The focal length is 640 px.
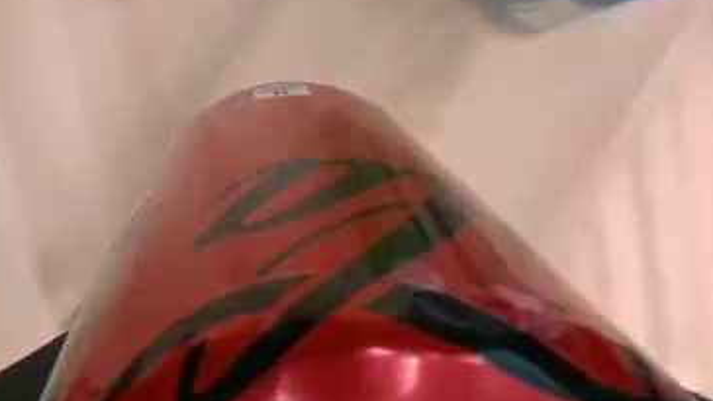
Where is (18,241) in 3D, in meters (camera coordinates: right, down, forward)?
(-0.186, 0.022, 0.325)

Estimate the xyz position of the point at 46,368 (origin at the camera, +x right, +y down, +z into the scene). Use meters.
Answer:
(-0.043, 0.023, 0.081)

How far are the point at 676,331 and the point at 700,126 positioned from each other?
0.12 meters

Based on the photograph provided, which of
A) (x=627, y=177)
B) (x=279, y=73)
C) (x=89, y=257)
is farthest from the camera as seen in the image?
(x=627, y=177)

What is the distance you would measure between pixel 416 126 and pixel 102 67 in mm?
169

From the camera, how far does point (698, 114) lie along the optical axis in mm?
402

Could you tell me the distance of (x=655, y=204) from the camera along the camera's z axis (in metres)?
0.40

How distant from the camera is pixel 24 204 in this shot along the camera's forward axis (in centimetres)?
32.5

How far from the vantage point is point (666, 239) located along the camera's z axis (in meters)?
0.41

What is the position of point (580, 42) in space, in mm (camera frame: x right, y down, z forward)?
(109, -78, 341)

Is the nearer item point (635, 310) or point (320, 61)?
point (320, 61)

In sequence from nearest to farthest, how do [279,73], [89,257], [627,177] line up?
[279,73] → [89,257] → [627,177]

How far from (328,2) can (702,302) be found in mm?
287

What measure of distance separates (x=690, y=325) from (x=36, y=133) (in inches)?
15.67

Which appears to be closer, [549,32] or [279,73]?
[279,73]

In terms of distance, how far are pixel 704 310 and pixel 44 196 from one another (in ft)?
1.29

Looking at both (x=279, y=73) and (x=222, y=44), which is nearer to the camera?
(x=279, y=73)

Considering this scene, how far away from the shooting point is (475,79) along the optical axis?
330 mm

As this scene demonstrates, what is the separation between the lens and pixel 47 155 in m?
0.33

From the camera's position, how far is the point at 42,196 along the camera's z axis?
32.7 centimetres

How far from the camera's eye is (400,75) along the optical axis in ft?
1.06

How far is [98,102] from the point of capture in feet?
1.09

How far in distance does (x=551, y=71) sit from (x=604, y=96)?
30 mm
